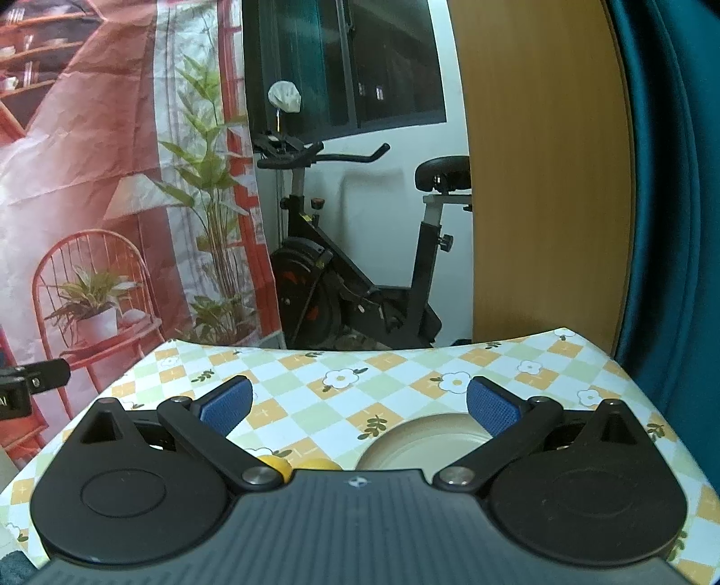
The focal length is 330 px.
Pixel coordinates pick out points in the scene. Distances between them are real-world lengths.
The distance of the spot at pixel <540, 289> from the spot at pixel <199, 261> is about 40.8 inches.
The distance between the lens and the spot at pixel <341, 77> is 57.6 inches.
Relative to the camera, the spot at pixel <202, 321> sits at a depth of 43.8 inches.
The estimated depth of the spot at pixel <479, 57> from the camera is 18.9 inches.
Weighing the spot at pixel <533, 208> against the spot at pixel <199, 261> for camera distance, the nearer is the spot at pixel <533, 208>.
